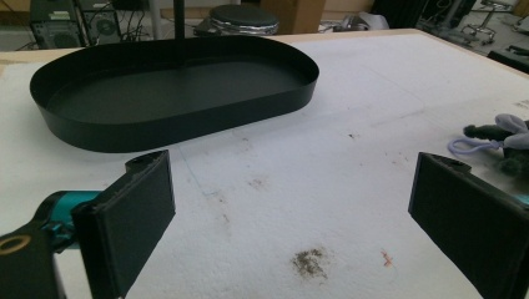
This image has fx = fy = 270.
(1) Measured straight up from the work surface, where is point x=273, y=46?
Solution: approx. 28 mm
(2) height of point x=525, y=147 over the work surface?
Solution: approx. 32 mm
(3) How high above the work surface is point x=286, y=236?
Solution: approx. 0 mm
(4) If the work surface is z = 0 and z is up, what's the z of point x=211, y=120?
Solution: approx. 15 mm
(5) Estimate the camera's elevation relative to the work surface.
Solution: approx. 159 mm
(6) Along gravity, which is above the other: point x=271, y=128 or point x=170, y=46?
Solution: point x=170, y=46
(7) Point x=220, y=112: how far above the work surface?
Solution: approx. 22 mm
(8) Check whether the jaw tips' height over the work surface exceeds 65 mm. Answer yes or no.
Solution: yes
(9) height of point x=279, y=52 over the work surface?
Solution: approx. 22 mm
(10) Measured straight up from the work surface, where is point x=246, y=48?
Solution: approx. 18 mm
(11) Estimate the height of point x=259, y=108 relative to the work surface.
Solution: approx. 17 mm
